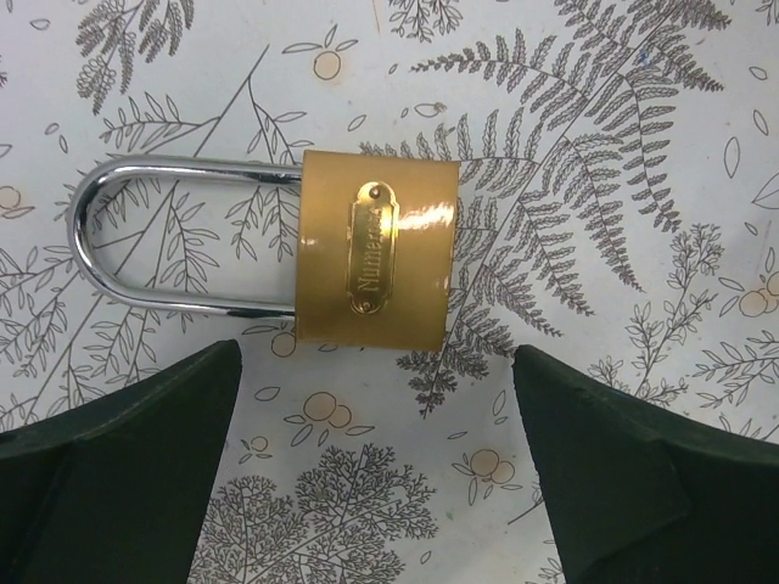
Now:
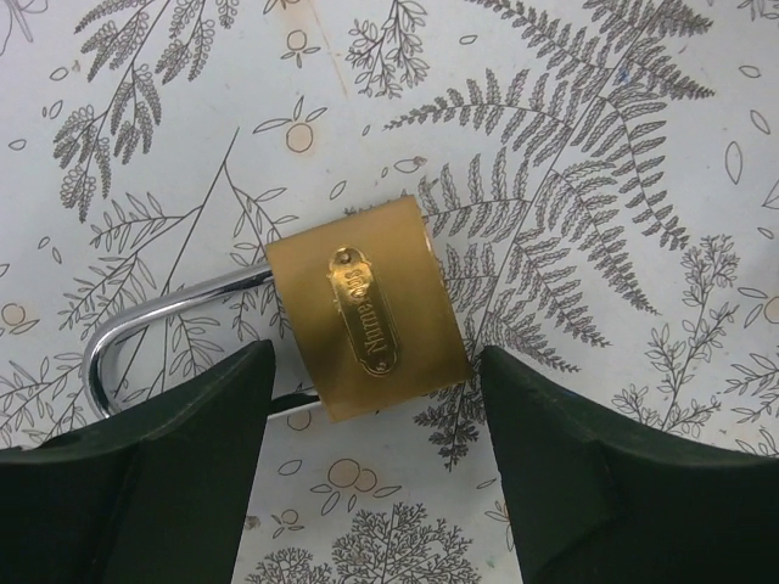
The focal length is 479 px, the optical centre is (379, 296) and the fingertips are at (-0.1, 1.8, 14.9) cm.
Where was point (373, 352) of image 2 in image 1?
[363, 290]
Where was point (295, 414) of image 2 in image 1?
[278, 337]
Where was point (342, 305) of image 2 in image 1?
[353, 235]
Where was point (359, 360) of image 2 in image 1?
[347, 293]
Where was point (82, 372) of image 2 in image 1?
[70, 267]
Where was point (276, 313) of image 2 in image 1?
[277, 236]
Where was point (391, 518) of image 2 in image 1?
[359, 458]
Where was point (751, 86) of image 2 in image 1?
[757, 88]
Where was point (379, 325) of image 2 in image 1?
[379, 267]
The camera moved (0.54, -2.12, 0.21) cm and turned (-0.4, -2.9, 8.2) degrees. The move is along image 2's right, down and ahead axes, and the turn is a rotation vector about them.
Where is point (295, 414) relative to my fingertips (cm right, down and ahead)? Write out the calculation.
Match in image 1: (278, 337)
Lens distortion: small
With the camera's turn undone = (278, 337) rotated by (0.4, 2.9, -8.2) degrees = (310, 345)
Shift in y = 345 - 414 = -69 px
Pixels from centre = 345 - 296 = 49 px
Depth = (focal length * move down - pixels from centre * move ahead) / shift = (479 * (-2.12) - 49 * 0.21) / (-69) = (-1015.48 - 10.29) / (-69) = -1025.77 / (-69) = 14.9 cm
Right of the camera = (x - centre x) * depth / focal length = (295 - 379) * 14.9 / 479 = -2.6 cm
Down from the camera = (y - centre y) * depth / focal length = (414 - 296) * 14.9 / 479 = 3.7 cm
Offset = (right, down, depth) - fingertips = (-2.6, 3.7, 14.9) - (-0.1, 1.8, 14.9) = (-2.5, 1.9, 0.0) cm
Would the fingertips close on that exact spot? maybe
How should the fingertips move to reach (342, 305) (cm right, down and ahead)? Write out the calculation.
Match in image 1: (353, 235)
Lens distortion: small
With the camera's turn undone = (353, 235) rotated by (0.4, 2.9, -8.2) degrees = (369, 234)
Shift in y = 234 - 305 = -71 px
Pixels from centre = 234 - 296 = -62 px
Depth = (focal length * move down - pixels from centre * move ahead) / shift = (479 * (-2.12) - (-62) * 0.21) / (-71) = (-1015.48 - (-13.02)) / (-71) = -1002.46 / (-71) = 14.1 cm
Right of the camera = (x - centre x) * depth / focal length = (342 - 379) * 14.1 / 479 = -1.1 cm
Down from the camera = (y - centre y) * depth / focal length = (305 - 296) * 14.1 / 479 = 0.3 cm
Offset = (right, down, depth) - fingertips = (-1.1, 0.3, 14.1) - (-0.1, 1.8, 14.9) = (-1.0, -1.5, -0.8) cm
Would the fingertips close on that exact spot? maybe
